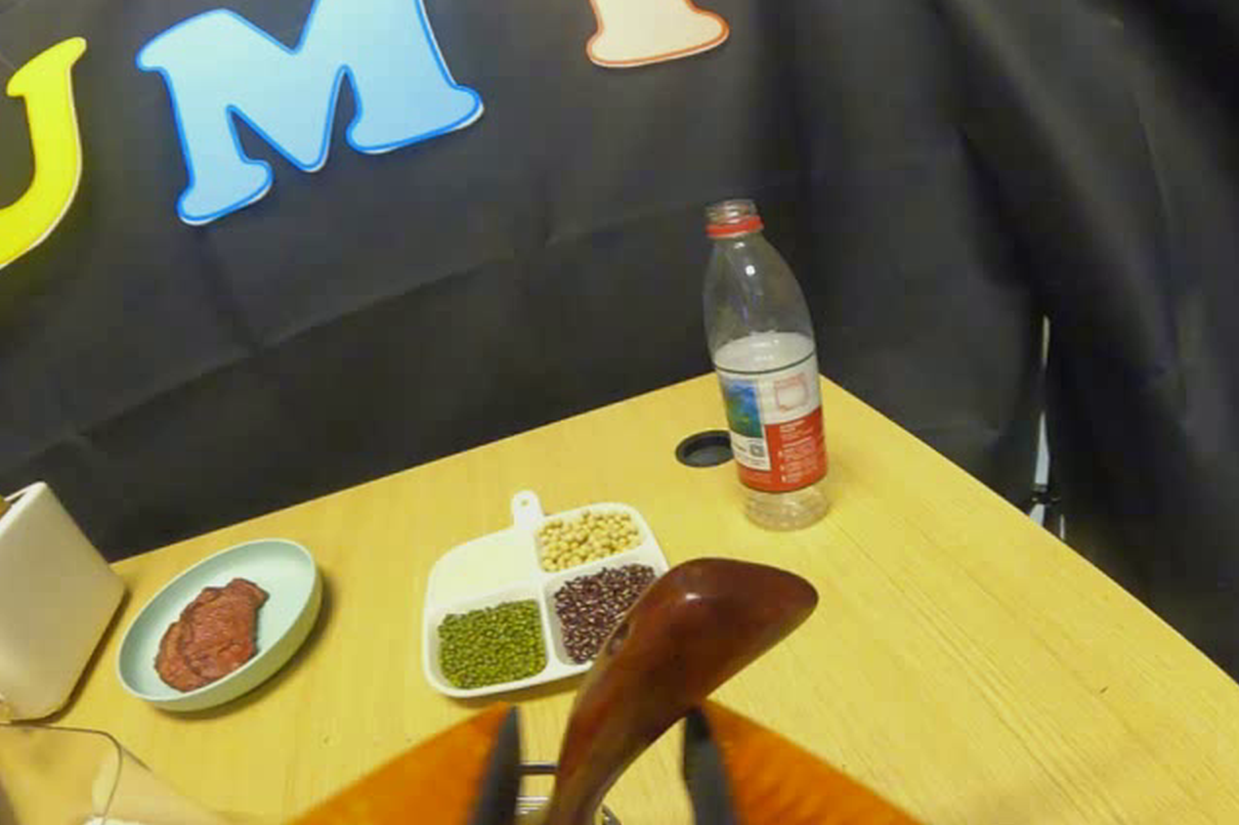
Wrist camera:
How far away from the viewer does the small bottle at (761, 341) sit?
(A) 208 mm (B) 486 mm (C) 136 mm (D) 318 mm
D
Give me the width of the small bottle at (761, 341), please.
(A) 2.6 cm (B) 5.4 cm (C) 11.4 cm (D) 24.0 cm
B
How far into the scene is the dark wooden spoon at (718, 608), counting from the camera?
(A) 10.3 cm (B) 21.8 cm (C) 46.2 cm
A
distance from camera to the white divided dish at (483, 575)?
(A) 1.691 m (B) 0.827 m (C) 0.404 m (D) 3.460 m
C
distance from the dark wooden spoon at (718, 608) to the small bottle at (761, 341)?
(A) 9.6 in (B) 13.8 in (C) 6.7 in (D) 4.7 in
A
